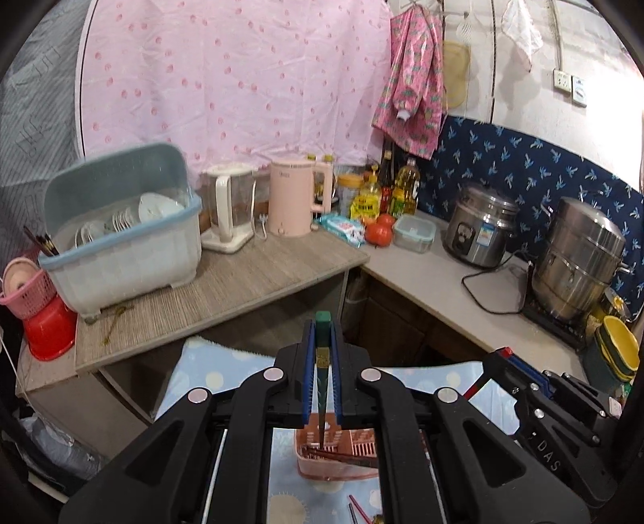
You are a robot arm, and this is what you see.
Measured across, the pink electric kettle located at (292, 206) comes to 189 mm.
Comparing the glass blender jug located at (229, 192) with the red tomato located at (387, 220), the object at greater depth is the red tomato.
